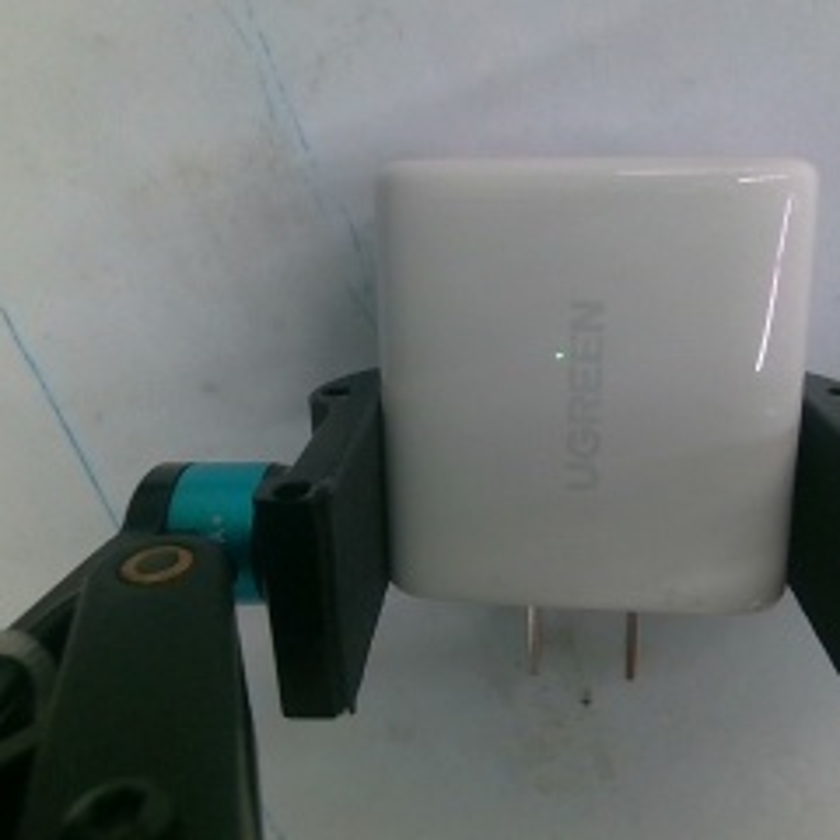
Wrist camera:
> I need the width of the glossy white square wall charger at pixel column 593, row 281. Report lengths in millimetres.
40 millimetres.
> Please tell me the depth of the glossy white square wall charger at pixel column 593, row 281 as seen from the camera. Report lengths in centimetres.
7.0 centimetres.
